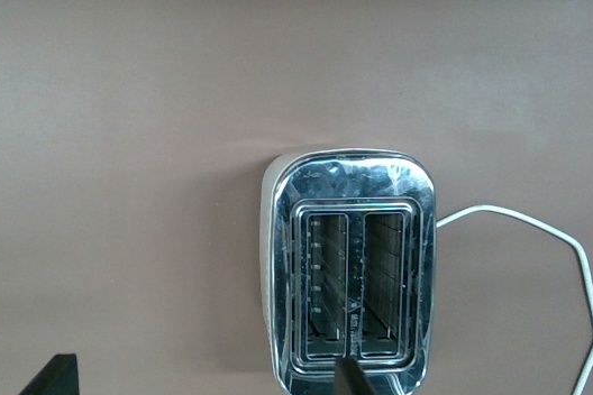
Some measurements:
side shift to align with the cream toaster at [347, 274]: 11.4 cm right
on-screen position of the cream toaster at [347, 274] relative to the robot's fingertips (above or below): above
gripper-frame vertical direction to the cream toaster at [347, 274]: down
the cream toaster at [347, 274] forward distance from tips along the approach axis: 23.7 cm
